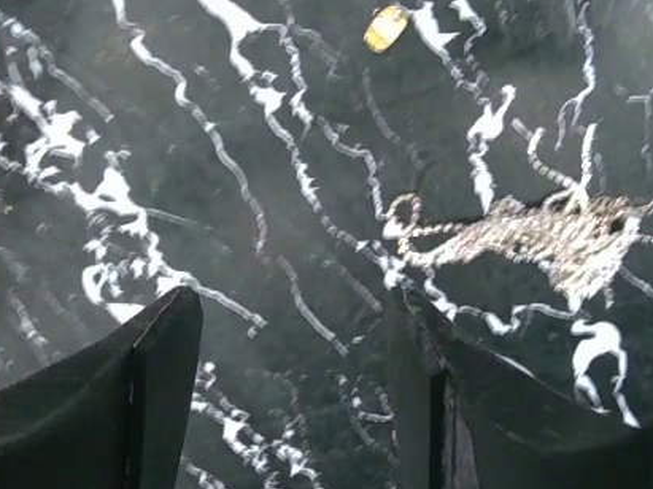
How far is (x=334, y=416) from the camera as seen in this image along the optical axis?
0.330m

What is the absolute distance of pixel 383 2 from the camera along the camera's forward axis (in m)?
0.229

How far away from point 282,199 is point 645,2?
0.147m

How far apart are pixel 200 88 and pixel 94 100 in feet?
0.161

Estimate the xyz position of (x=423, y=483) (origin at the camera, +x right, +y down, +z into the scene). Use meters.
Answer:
(0.015, 0.036, 0.106)

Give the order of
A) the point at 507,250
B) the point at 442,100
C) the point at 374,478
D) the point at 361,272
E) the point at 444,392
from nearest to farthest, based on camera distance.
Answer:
the point at 444,392 < the point at 442,100 < the point at 507,250 < the point at 361,272 < the point at 374,478

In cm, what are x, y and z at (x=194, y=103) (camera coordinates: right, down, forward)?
(-5.2, -5.5, 26.7)

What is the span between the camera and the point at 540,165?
242 millimetres

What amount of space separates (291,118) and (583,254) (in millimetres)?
120

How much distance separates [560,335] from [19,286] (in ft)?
0.842

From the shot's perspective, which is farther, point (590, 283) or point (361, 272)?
point (361, 272)

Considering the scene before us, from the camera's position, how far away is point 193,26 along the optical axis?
0.252m

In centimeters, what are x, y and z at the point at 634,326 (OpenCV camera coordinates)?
(11.8, 3.1, 26.4)

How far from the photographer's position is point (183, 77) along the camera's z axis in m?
0.263

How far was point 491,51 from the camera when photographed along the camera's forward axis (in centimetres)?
22.8

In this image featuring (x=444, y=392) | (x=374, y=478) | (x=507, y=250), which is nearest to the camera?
(x=444, y=392)

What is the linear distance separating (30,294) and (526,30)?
0.868 ft

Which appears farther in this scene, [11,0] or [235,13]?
[11,0]

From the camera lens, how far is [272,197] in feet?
0.916

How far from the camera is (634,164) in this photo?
234 millimetres

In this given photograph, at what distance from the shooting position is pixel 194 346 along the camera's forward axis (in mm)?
146

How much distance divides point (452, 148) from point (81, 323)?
207mm

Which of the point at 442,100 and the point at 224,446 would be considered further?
the point at 224,446
